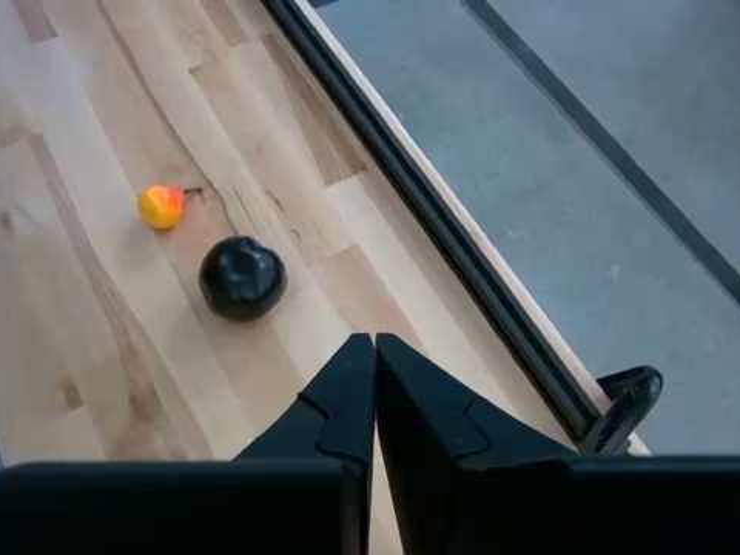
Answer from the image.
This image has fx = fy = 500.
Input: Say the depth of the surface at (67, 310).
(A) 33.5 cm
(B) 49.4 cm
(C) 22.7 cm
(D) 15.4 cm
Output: (A) 33.5 cm
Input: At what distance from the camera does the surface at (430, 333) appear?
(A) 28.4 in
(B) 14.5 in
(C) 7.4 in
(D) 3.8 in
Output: (B) 14.5 in
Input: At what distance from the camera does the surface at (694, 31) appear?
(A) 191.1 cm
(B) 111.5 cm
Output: (A) 191.1 cm
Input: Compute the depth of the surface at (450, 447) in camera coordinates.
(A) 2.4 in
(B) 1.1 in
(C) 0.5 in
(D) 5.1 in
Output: (A) 2.4 in
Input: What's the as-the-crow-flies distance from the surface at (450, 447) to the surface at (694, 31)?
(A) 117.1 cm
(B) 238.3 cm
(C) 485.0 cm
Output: (B) 238.3 cm
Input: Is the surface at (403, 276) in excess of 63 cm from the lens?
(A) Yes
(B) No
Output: (B) No
